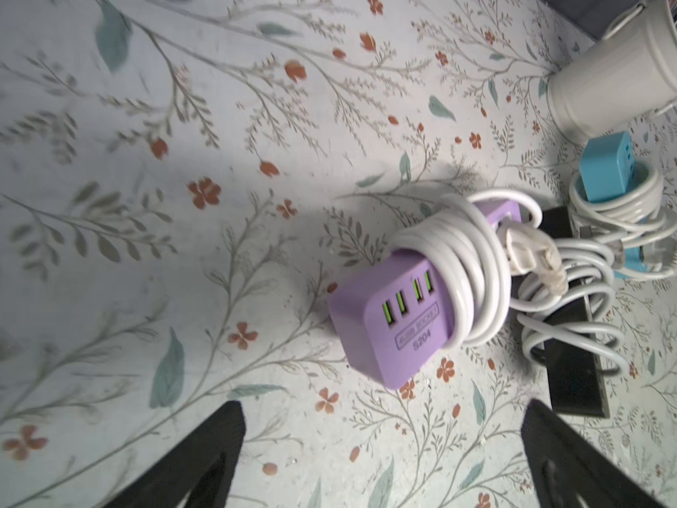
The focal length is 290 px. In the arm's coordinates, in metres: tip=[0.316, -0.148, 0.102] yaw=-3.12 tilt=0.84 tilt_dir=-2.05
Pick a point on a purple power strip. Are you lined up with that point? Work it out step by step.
Purple power strip: at (388, 352)
Spot straight below the gripper: (311, 377)
Gap right in the picture ~ 0.022 m
Gap up in the picture ~ 0.016 m
Picture right, in the arm's axes = (cos(yaw), sin(yaw)) = (cos(-3.12), sin(-3.12)) = (-1.000, -0.022)
Picture up, in the arm's axes = (-sin(yaw), cos(yaw)) = (0.022, -1.000)
Move = gap right * picture right + gap up * picture up = 0.022 * (-1.000, -0.022) + 0.016 * (0.022, -1.000) = (-0.022, -0.016) m
Goal = tip + move = (0.316, -0.148) + (-0.022, -0.016) = (0.294, -0.164) m
Length of the move = sqrt((-0.022)**2 + (-0.016)**2) = 0.027 m
Lined up (within 0.02 m)? 0.027 >= 0.02, so no
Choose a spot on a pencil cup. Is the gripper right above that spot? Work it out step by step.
Pencil cup: at (634, 75)
Spot straight below the gripper: (311, 377)
Gap right in the picture ~ 0.280 m
Gap up in the picture ~ 0.252 m
Picture right, in the arm's axes = (cos(yaw), sin(yaw)) = (cos(-3.12), sin(-3.12)) = (-1.000, -0.022)
Picture up, in the arm's axes = (-sin(yaw), cos(yaw)) = (0.022, -1.000)
Move = gap right * picture right + gap up * picture up = 0.280 * (-1.000, -0.022) + 0.252 * (0.022, -1.000) = (-0.274, -0.258) m
Goal = tip + move = (0.316, -0.148) + (-0.274, -0.258) = (0.042, -0.406) m
Length of the move = sqrt((-0.274)**2 + (-0.258)**2) = 0.376 m
Lined up (within 0.02 m)? 0.376 >= 0.02, so no
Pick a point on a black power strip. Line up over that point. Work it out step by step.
Black power strip: at (574, 378)
Spot straight below the gripper: (311, 377)
Gap right in the picture ~ 0.171 m
Gap up in the picture ~ -0.006 m
Picture right, in the arm's axes = (cos(yaw), sin(yaw)) = (cos(-3.12), sin(-3.12)) = (-1.000, -0.022)
Picture up, in the arm's axes = (-sin(yaw), cos(yaw)) = (0.022, -1.000)
Move = gap right * picture right + gap up * picture up = 0.171 * (-1.000, -0.022) + (-0.006) * (0.022, -1.000) = (-0.171, 0.002) m
Goal = tip + move = (0.316, -0.148) + (-0.171, 0.002) = (0.145, -0.146) m
Length of the move = sqrt((-0.171)**2 + 0.002**2) = 0.171 m
Lined up before moving (within 0.02 m)? 0.171 >= 0.02, so no
